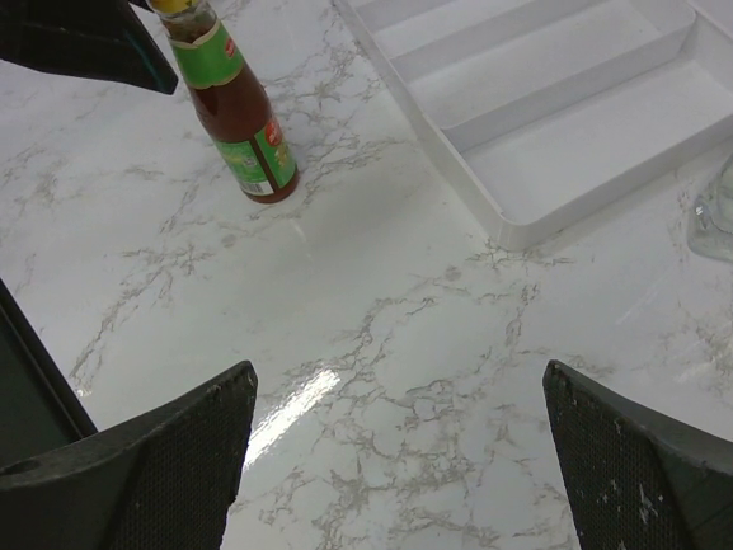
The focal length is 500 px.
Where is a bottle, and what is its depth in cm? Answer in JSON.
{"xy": [230, 98], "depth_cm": 33.5}
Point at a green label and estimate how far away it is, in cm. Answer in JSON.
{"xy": [210, 62], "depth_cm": 31.0}
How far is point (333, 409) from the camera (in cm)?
36.4
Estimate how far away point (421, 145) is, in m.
0.451
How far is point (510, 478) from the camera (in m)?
0.336
